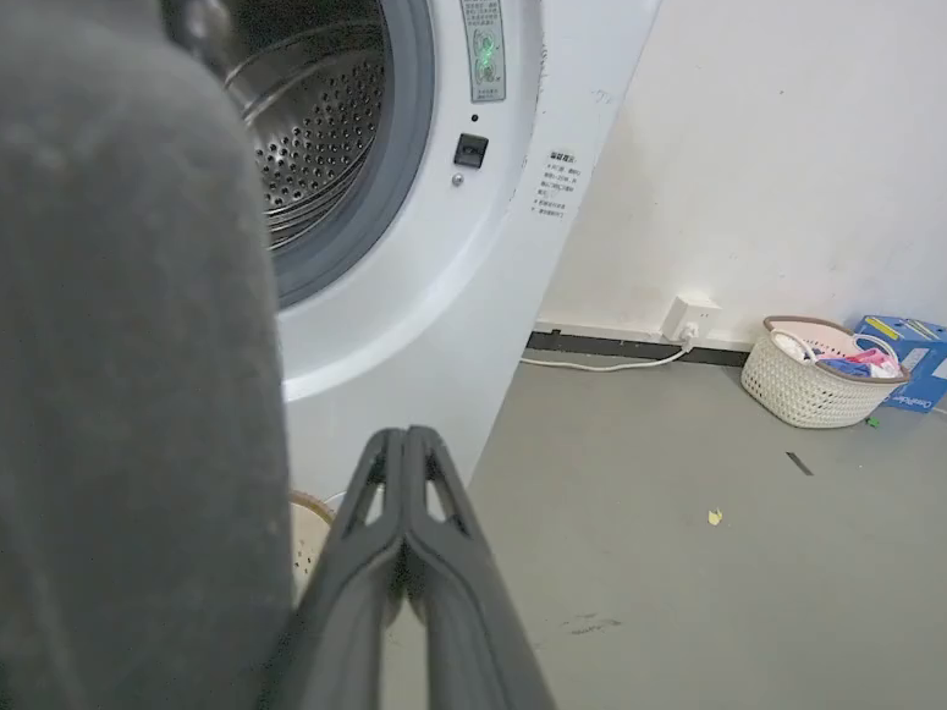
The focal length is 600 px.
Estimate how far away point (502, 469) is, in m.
0.93
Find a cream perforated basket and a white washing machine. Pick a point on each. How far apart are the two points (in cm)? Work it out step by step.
Cream perforated basket: pixel (819, 397), depth ≈ 119.9 cm
White washing machine: pixel (428, 94), depth ≈ 40.6 cm
Offset across the image ≈ 82.9 cm
Depth offset = 119.9 - 40.6 = 79.3 cm
Straight-line distance = √(offset across the image² + depth offset²) = √(82.9² + 79.3²) = 114.7 cm
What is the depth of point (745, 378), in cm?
131.6
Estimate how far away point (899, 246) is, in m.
1.26
